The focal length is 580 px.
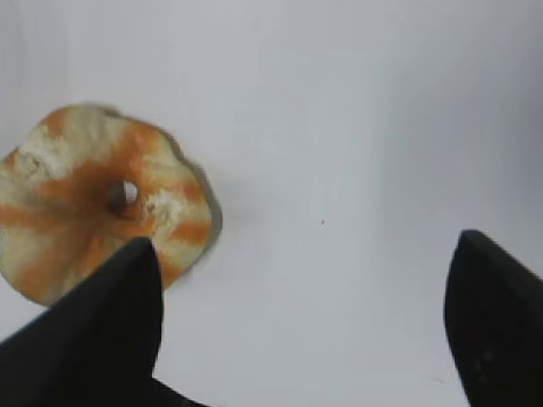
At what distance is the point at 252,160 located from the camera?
0.295 metres

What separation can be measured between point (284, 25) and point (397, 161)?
0.283 feet

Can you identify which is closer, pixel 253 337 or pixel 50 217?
pixel 50 217

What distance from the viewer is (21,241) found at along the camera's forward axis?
0.282 meters

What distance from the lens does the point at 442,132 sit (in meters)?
0.273

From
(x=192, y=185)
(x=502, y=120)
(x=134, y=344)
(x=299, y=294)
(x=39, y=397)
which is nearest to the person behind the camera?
(x=39, y=397)

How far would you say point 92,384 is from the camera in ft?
0.288

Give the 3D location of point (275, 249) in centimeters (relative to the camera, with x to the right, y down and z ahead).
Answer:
(0.2, 2.5, 31.3)

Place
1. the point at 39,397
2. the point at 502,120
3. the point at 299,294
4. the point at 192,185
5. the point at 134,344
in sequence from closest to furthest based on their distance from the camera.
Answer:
1. the point at 39,397
2. the point at 134,344
3. the point at 502,120
4. the point at 192,185
5. the point at 299,294

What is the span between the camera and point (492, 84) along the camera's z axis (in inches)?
10.24

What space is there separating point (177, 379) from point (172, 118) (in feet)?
0.520

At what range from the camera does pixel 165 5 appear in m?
0.273

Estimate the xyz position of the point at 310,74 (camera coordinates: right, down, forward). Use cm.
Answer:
(1.9, -6.2, 27.4)

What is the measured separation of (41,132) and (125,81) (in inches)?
1.80

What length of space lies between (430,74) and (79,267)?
0.189 metres

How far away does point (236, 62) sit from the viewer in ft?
0.911

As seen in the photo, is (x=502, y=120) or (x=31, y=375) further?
(x=502, y=120)

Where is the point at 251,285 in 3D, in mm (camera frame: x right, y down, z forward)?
(-11, 45, 323)

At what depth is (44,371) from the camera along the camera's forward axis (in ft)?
0.250

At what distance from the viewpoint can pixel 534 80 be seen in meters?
0.256

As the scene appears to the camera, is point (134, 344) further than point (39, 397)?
Yes

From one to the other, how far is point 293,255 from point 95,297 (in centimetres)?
22.1

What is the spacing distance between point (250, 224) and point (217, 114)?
61mm
